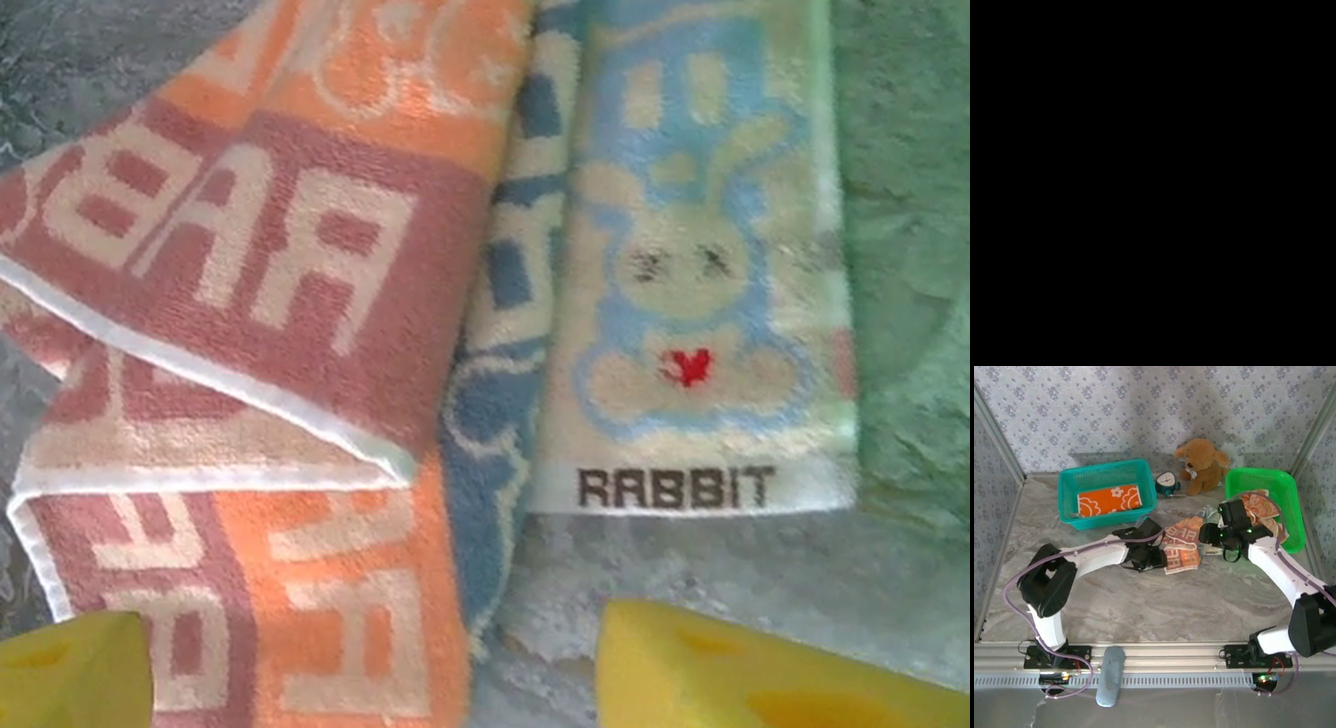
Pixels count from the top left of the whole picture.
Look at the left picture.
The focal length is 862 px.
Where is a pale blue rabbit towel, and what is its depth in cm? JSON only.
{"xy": [691, 235], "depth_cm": 21.4}
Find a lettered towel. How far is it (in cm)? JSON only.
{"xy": [297, 346], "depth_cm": 20.3}
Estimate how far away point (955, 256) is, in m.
0.194
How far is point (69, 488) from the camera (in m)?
0.226
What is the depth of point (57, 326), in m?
0.247
